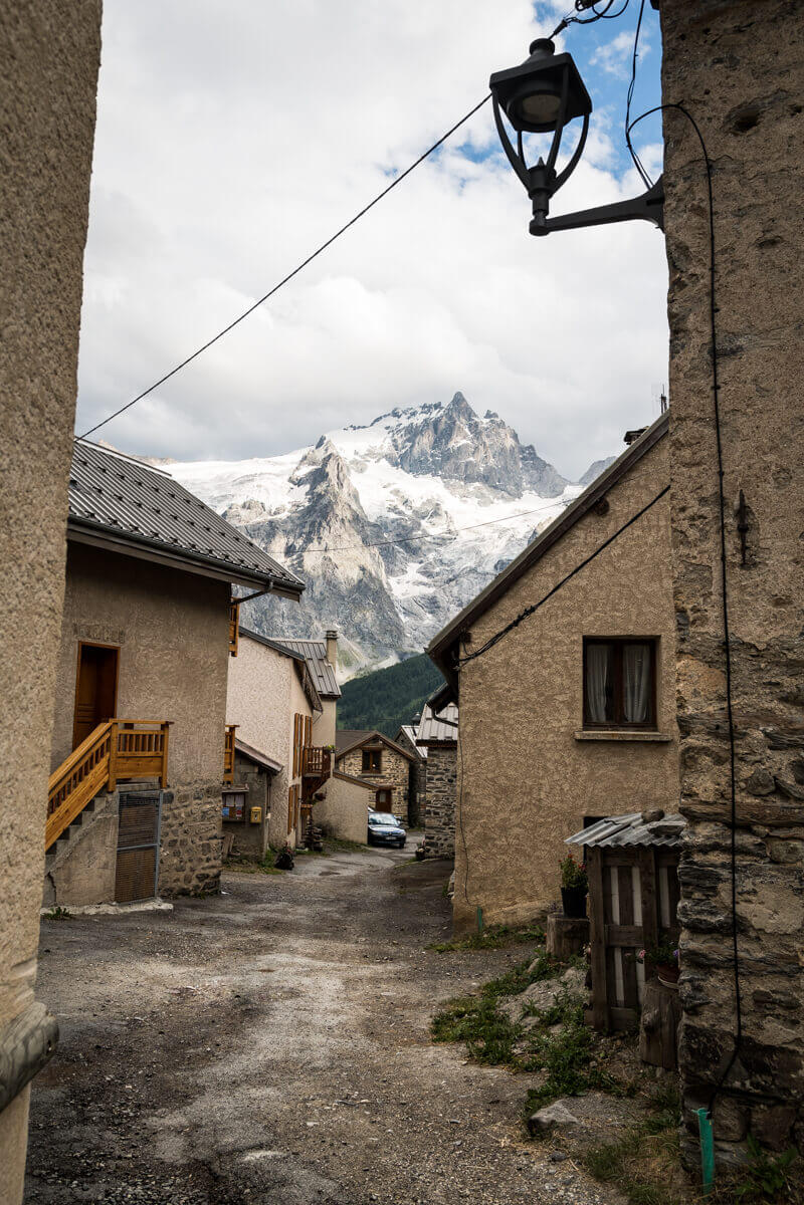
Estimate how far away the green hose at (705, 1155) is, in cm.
400.4
